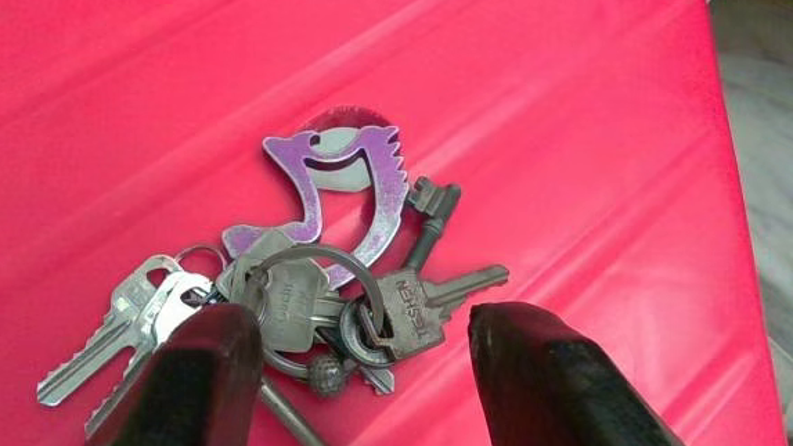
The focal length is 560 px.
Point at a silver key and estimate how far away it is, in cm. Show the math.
Position in the image: (136, 291)
Endpoints: (55, 405), (172, 259)
Apparent size = √((172 − 55)² + (405 − 259)²) = 187 px
Real size ≈ 4.4 cm
Depth = focal length × real size / apparent size = 560 × 4.4 / 187 = 13.2 cm
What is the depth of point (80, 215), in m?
0.150
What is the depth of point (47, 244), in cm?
14.7
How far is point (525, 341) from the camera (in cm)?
7.9
